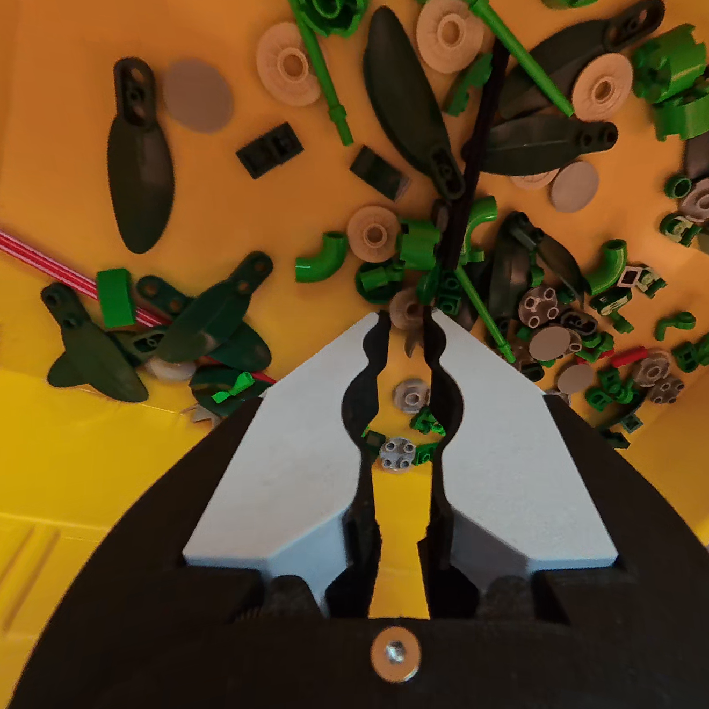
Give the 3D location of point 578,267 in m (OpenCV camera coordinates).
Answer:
(0.080, -0.031, 0.145)

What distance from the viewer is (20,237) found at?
0.134 m

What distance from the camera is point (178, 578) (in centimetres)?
6.6

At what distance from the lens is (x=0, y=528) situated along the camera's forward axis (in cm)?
12.4

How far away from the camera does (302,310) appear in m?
0.151

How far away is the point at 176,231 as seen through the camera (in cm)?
13.5

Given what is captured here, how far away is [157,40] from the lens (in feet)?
0.361

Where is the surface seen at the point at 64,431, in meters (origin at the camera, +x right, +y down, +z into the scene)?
(-0.089, 0.025, 0.150)

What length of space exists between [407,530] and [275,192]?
0.446ft

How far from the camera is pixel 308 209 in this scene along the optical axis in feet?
0.437

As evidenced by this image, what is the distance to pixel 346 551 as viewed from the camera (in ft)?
0.241

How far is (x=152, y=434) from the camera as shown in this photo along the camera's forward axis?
0.162 metres

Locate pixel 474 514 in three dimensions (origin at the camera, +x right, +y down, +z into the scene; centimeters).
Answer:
(2.0, 2.6, 6.8)

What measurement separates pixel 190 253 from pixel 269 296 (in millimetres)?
26
